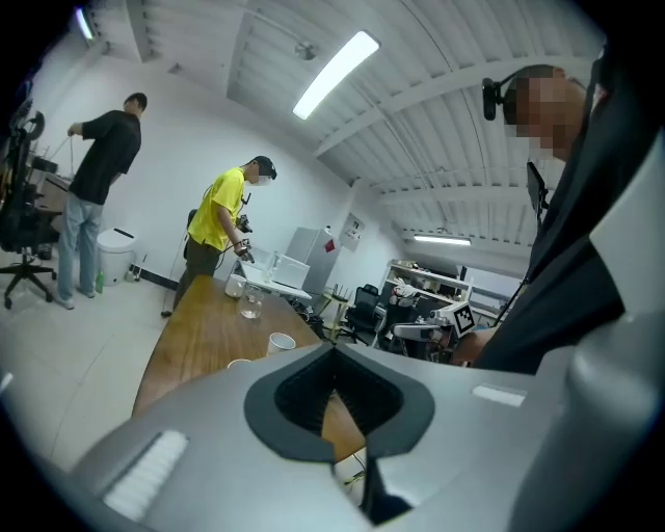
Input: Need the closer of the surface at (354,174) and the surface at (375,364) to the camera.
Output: the surface at (375,364)
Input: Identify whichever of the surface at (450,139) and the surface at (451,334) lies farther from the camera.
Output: the surface at (450,139)
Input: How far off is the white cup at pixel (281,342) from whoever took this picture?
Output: 41.6 cm
